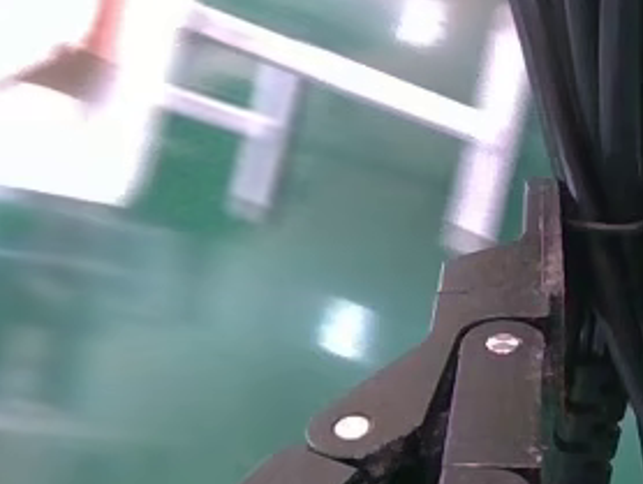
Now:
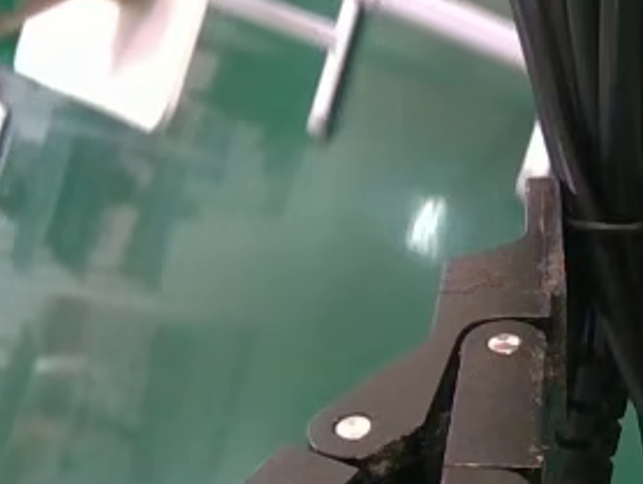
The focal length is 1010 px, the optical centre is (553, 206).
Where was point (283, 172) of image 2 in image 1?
[205, 280]
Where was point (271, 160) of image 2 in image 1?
[193, 269]
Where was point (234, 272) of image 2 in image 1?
[165, 378]
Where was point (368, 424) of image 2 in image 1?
on the gripper
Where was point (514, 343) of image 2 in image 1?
on the gripper
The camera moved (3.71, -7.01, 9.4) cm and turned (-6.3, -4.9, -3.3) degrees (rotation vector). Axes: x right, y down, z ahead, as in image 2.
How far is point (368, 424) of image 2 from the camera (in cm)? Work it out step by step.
Same point in image 1: it moves with the camera, so can't triangulate
Depth by eye: about 10.9 cm
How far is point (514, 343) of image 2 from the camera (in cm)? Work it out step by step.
Same point in image 1: it moves with the camera, so can't triangulate
Depth by eye: about 12.1 cm
